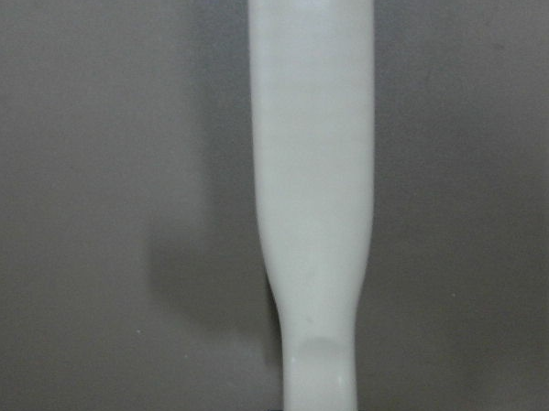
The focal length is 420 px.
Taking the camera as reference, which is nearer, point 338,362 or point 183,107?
point 338,362

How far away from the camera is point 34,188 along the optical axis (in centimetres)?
20.4

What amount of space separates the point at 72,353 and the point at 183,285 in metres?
0.065

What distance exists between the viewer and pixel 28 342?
0.208 meters

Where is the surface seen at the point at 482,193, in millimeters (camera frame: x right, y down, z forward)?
(93, -5, 189)

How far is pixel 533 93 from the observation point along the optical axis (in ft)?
0.608

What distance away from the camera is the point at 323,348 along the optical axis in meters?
0.118

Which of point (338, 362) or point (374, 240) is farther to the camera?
point (374, 240)

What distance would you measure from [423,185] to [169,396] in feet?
0.512

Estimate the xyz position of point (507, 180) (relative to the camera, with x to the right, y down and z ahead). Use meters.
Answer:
(0.104, -0.011, 0.188)

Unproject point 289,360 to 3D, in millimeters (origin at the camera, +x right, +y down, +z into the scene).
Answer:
(4, 44, 121)

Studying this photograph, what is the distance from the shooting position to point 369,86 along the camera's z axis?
0.393 ft

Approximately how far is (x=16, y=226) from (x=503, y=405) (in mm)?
244

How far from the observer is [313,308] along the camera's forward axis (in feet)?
0.386

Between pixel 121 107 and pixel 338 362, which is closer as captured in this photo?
pixel 338 362

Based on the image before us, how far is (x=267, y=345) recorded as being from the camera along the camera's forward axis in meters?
0.199

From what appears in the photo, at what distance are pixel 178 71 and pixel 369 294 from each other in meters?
0.135

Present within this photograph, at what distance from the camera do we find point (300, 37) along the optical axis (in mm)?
115

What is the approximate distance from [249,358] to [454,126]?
142 mm

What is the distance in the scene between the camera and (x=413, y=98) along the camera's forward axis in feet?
0.620
